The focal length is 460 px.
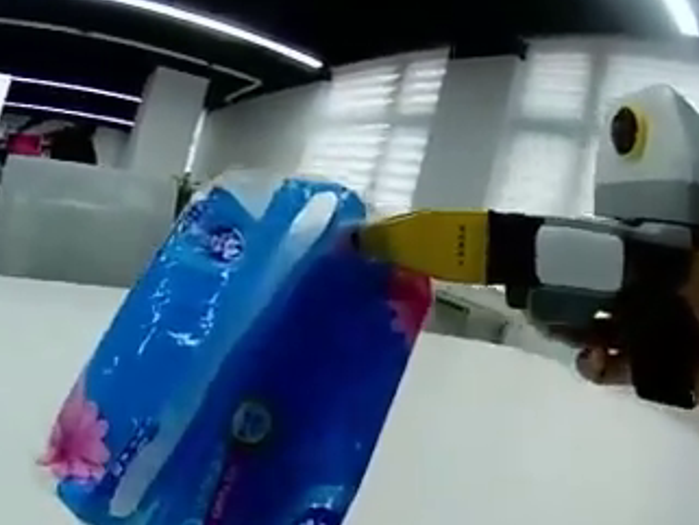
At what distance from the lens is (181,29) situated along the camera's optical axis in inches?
164.08

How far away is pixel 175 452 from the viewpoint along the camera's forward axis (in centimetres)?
10.8

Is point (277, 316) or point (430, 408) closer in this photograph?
point (277, 316)

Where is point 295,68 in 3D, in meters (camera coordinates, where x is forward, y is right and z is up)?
(4.779, -0.546, 2.163)

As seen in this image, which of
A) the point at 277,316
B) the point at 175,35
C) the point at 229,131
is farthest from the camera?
the point at 229,131

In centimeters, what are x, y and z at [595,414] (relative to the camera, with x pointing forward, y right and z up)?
(94.6, 59.4, -33.0)

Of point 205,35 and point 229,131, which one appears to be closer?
point 205,35

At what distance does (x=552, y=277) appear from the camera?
0.142 meters

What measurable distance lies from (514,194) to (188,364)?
2.766 metres

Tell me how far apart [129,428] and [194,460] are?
2.1 cm

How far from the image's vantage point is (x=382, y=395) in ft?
0.482

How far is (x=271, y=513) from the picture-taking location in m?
0.116

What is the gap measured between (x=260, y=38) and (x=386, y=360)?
4.225 metres

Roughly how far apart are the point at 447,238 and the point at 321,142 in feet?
14.392

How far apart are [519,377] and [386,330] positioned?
41.07 inches

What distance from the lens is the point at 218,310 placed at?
5.31 inches

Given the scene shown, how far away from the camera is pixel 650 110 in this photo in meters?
0.159

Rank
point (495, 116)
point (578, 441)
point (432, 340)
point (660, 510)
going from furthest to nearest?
1. point (495, 116)
2. point (432, 340)
3. point (578, 441)
4. point (660, 510)

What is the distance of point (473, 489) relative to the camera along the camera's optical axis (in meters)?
0.429

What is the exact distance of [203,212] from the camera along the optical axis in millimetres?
162

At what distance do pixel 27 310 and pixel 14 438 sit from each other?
1.211 feet

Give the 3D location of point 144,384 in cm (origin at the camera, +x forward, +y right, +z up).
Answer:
(11.9, -5.8, -3.3)

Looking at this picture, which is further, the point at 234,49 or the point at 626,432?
the point at 234,49
